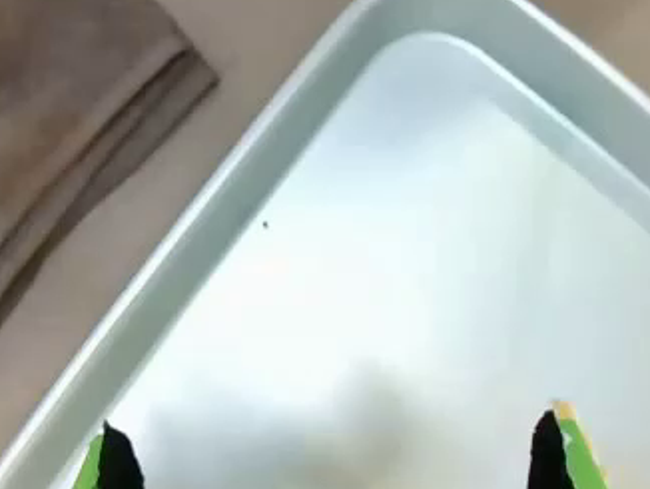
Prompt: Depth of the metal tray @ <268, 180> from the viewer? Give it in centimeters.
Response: 24.6 cm from the camera.

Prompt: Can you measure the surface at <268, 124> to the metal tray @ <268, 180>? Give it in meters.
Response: Roughly 0.023 m.

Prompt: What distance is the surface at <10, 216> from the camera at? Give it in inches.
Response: About 8.9 in from the camera.

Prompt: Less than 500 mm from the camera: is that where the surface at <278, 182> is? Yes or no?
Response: yes

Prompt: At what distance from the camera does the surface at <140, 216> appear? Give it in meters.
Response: I'd say 0.247 m.

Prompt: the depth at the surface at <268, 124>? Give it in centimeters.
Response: 23.0 cm, roughly.

